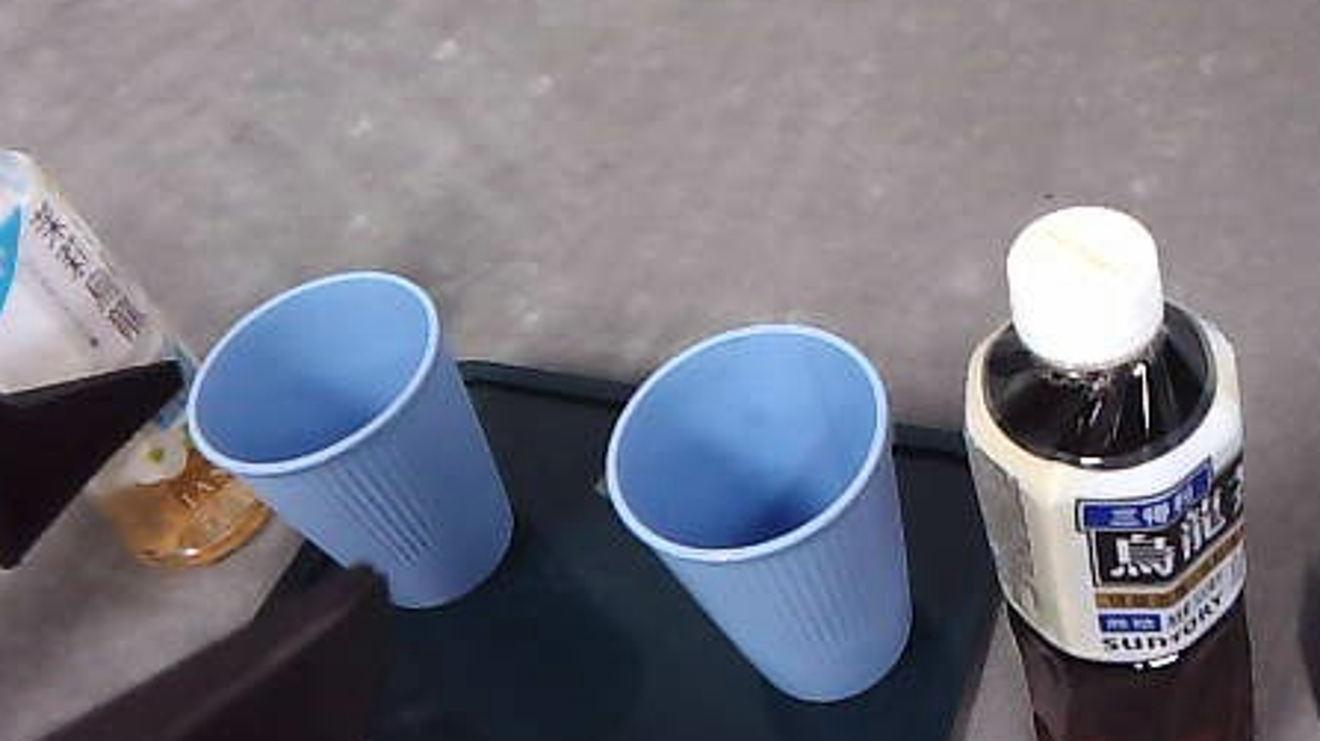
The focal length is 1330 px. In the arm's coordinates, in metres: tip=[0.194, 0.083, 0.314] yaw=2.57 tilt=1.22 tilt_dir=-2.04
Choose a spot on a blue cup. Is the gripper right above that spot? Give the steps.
Blue cup: at (332, 402)
Where the gripper would land: below the image
Gap right in the image ~ -0.239 m
Gap up in the image ~ 0.252 m
Image right, in the arm's axes = (cos(yaw), sin(yaw)) = (cos(2.57), sin(2.57)) = (-0.841, 0.541)
Image up, in the arm's axes = (-sin(yaw), cos(yaw)) = (-0.541, -0.841)
Move = gap right * image right + gap up * image up = -0.239 * (-0.841, 0.541) + 0.252 * (-0.541, -0.841) = (0.065, -0.341) m
New position = tip + move = (0.194, 0.083) + (0.065, -0.341) = (0.259, -0.258) m
Length of the move = sqrt(0.065**2 + (-0.341)**2) = 0.347 m
Lined up (within 0.02 m)? 0.347 >= 0.02, so no
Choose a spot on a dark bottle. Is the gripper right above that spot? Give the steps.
Dark bottle: at (1105, 391)
Where the gripper would land: below the image
Gap right in the image ~ 0.027 m
Gap up in the image ~ 0.117 m
Image right, in the arm's axes = (cos(yaw), sin(yaw)) = (cos(2.57), sin(2.57)) = (-0.841, 0.541)
Image up, in the arm's axes = (-sin(yaw), cos(yaw)) = (-0.541, -0.841)
Move = gap right * image right + gap up * image up = 0.027 * (-0.841, 0.541) + 0.117 * (-0.541, -0.841) = (-0.086, -0.084) m
New position = tip + move = (0.194, 0.083) + (-0.086, -0.084) = (0.108, -0.001) m
Length of the move = sqrt((-0.086)**2 + (-0.084)**2) = 0.120 m
Lined up (within 0.02 m)? 0.120 >= 0.02, so no
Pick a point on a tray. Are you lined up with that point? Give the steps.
Tray: at (574, 683)
Where the gripper would land: below the image
Gap right in the image ~ -0.166 m
Gap up in the image ~ 0.174 m
Image right, in the arm's axes = (cos(yaw), sin(yaw)) = (cos(2.57), sin(2.57)) = (-0.841, 0.541)
Image up, in the arm's axes = (-sin(yaw), cos(yaw)) = (-0.541, -0.841)
Move = gap right * image right + gap up * image up = -0.166 * (-0.841, 0.541) + 0.174 * (-0.541, -0.841) = (0.045, -0.236) m
New position = tip + move = (0.194, 0.083) + (0.045, -0.236) = (0.239, -0.153) m
Length of the move = sqrt(0.045**2 + (-0.236)**2) = 0.240 m
Lined up (within 0.02 m)? 0.240 >= 0.02, so no
